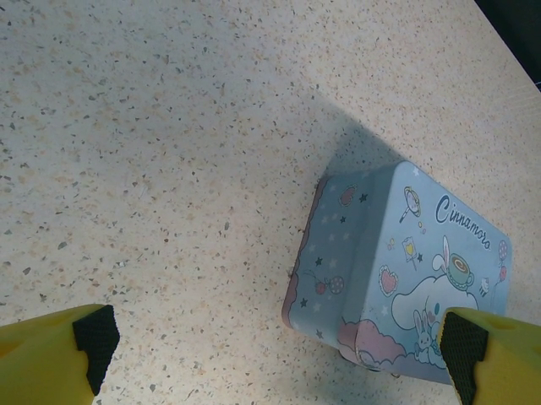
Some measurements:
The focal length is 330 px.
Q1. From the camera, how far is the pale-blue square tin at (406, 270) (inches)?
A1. It's about 8.1in away.

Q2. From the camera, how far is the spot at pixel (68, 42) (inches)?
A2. It's about 7.0in away.

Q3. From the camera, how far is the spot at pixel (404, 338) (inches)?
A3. It's about 7.9in away.

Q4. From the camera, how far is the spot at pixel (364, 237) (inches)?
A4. It's about 8.1in away.

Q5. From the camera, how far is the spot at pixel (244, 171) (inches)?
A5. It's about 9.2in away.

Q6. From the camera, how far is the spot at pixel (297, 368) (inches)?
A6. It's about 9.8in away.

